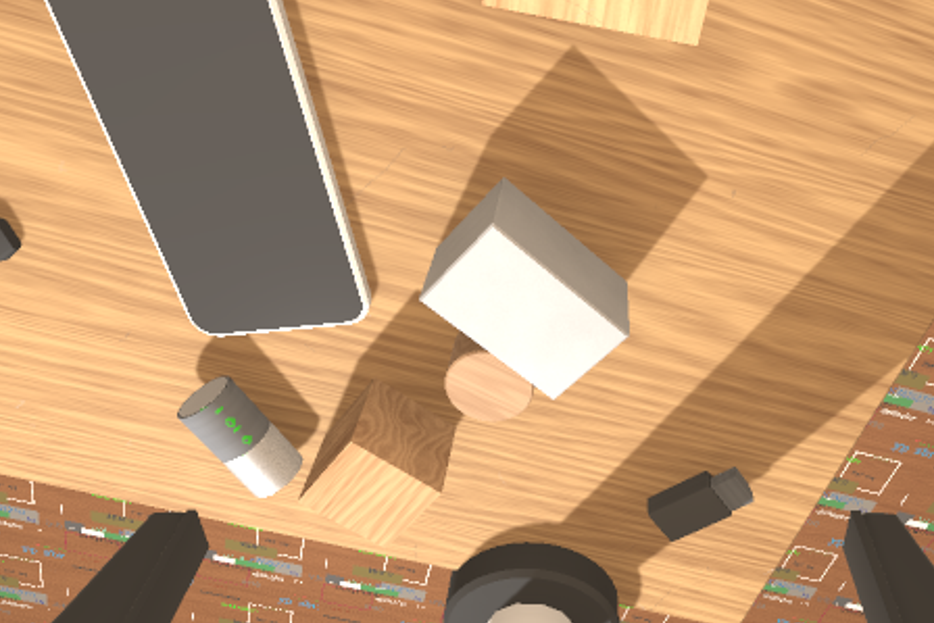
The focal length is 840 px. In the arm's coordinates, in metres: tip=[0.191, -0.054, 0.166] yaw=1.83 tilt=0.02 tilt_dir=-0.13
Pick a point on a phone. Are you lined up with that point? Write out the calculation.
Phone: pixel (205, 105)
Spot straight below the gripper: (568, 88)
Error right in the image ≈ -0.123 m
Error up in the image ≈ -0.004 m
Image right, in the arm's axes = (cos(yaw), sin(yaw)) = (cos(1.83), sin(1.83)) = (-0.256, 0.967)
Image up, in the arm's axes = (-sin(yaw), cos(yaw)) = (-0.967, -0.256)
Move = error right * image right + error up * image up = -0.123 * (-0.256, 0.967) + (-0.004) * (-0.967, -0.256) = (0.035, -0.118) m
New position = tip + move = (0.191, -0.054) + (0.035, -0.118) = (0.226, -0.172) m
Length of the move = sqrt(0.035^2 + (-0.118)^2) = 0.123 m
Lined up (within 0.02 m)? 0.123 >= 0.02, so no
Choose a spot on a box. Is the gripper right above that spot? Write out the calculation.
Box: pixel (528, 290)
Spot straight below the gripper: (568, 88)
Error right in the image ≈ -0.013 m
Error up in the image ≈ -0.057 m
Image right, in the arm's axes = (cos(yaw), sin(yaw)) = (cos(1.83), sin(1.83)) = (-0.256, 0.967)
Image up, in the arm's axes = (-sin(yaw), cos(yaw)) = (-0.967, -0.256)
Move = error right * image right + error up * image up = -0.013 * (-0.256, 0.967) + (-0.057) * (-0.967, -0.256) = (0.058, 0.002) m
New position = tip + move = (0.191, -0.054) + (0.058, 0.002) = (0.249, -0.052) m
Length of the move = sqrt(0.058^2 + 0.002^2) = 0.058 m
Lined up (within 0.02 m)? 0.058 >= 0.02, so no
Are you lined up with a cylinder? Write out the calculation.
Cylinder: pixel (484, 384)
Spot straight below the gripper: (568, 88)
Error right in the image ≈ -0.033 m
Error up in the image ≈ -0.108 m
Image right, in the arm's axes = (cos(yaw), sin(yaw)) = (cos(1.83), sin(1.83)) = (-0.256, 0.967)
Image up, in the arm's axes = (-sin(yaw), cos(yaw)) = (-0.967, -0.256)
Move = error right * image right + error up * image up = -0.033 * (-0.256, 0.967) + (-0.108) * (-0.967, -0.256) = (0.113, -0.004) m
New position = tip + move = (0.191, -0.054) + (0.113, -0.004) = (0.304, -0.058) m
Length of the move = sqrt(0.113^2 + (-0.004)^2) = 0.113 m
Lined up (within 0.02 m)? 0.113 >= 0.02, so no
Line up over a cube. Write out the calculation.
Cube: pixel (380, 465)
Spot straight below the gripper: (568, 88)
Error right in the image ≈ -0.074 m
Error up in the image ≈ -0.136 m
Image right, in the arm's axes = (cos(yaw), sin(yaw)) = (cos(1.83), sin(1.83)) = (-0.256, 0.967)
Image up, in the arm's axes = (-sin(yaw), cos(yaw)) = (-0.967, -0.256)
Move = error right * image right + error up * image up = -0.074 * (-0.256, 0.967) + (-0.136) * (-0.967, -0.256) = (0.150, -0.037) m
New position = tip + move = (0.191, -0.054) + (0.150, -0.037) = (0.341, -0.091) m
Length of the move = sqrt(0.150^2 + (-0.037)^2) = 0.154 m
Lined up to begin with (within 0.02 m)? 0.154 >= 0.02, so no
